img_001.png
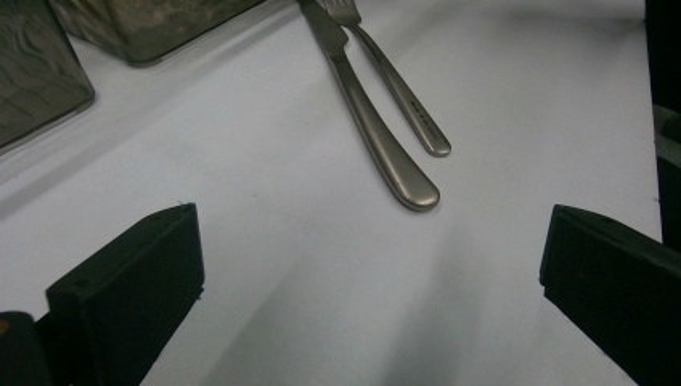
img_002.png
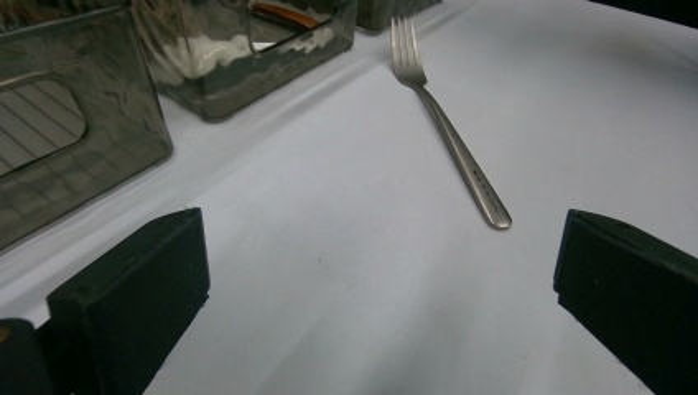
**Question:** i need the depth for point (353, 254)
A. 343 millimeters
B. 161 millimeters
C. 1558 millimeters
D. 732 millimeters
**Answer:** B.

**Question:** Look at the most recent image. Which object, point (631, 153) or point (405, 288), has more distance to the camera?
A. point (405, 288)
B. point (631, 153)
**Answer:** B.

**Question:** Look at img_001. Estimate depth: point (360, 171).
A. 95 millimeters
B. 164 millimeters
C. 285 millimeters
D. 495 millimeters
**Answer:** B.

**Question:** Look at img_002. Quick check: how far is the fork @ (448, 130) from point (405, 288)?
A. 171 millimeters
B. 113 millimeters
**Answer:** B.

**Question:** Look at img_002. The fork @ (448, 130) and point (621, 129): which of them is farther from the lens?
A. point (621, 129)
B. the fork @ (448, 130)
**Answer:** A.

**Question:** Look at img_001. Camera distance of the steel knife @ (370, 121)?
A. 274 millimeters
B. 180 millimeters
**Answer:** B.

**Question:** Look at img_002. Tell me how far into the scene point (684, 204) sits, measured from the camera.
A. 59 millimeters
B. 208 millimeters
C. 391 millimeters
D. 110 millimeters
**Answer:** B.

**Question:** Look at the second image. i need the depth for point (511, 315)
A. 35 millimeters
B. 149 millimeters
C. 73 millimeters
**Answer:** B.

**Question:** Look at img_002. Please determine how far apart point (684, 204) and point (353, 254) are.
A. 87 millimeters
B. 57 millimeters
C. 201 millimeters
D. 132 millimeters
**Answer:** C.

